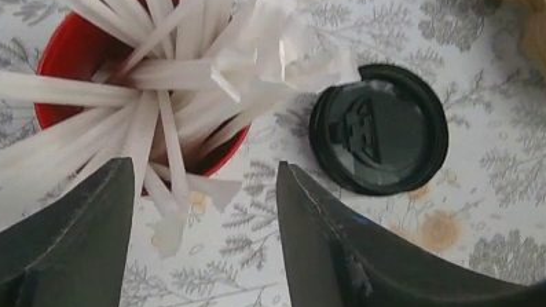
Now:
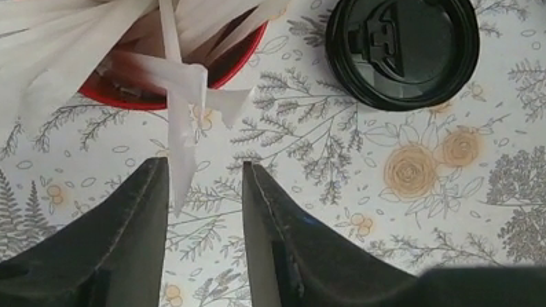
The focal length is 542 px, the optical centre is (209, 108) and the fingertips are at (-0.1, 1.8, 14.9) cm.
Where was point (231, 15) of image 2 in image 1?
[223, 117]
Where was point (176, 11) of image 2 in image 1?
[175, 116]
